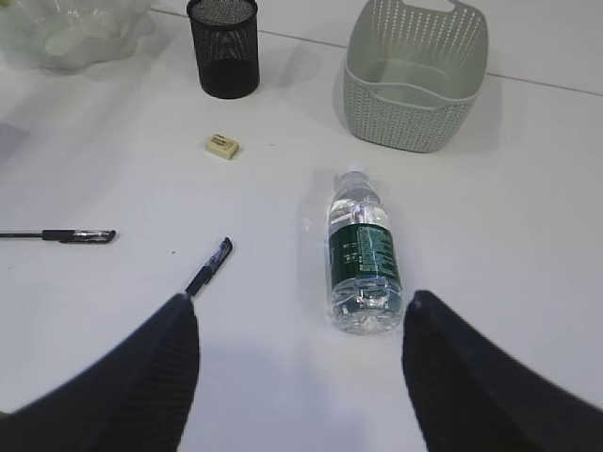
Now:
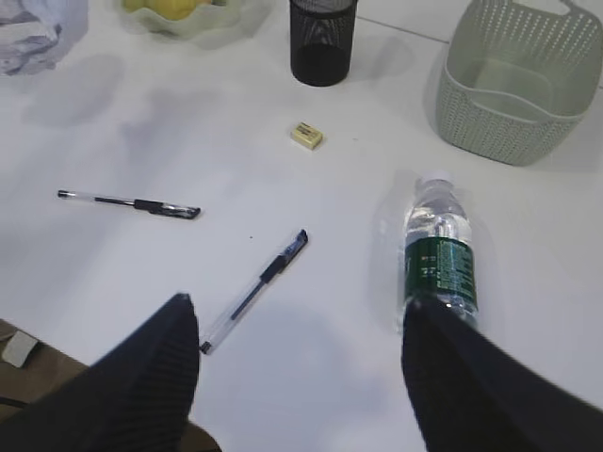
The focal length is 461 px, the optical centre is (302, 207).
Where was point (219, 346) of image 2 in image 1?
hidden
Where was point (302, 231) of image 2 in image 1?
[226, 238]
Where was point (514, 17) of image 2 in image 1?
[407, 18]
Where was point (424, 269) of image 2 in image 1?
[346, 256]
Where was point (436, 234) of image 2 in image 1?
[355, 221]
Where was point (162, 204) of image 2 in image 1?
[73, 232]
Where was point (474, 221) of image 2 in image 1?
[389, 206]
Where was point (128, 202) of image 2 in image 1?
[36, 234]
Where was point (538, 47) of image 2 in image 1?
[431, 44]
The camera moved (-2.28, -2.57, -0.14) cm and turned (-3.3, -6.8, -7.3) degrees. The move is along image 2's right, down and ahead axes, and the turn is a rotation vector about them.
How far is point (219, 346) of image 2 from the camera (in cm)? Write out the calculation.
Match in image 1: hidden, so can't triangulate
Estimated depth ≈ 40.7 cm
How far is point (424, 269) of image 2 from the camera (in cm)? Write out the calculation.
Match in image 1: (346, 256)
Lens distortion: small
Without the rotation = (346, 256) rotated by (3.3, 6.8, 7.3) degrees = (397, 239)
Disparity in y = 239 - 269 = -30 px
Pixels from centre = 239 - 207 = 32 px
Depth = (focal length * move down - pixels from centre * move ahead) / disparity = (461 * (-2.57) - 32 * (-0.14)) / (-30) = (-1184.77 - (-4.48)) / (-30) = -1180.29 / (-30) = 39.3 cm
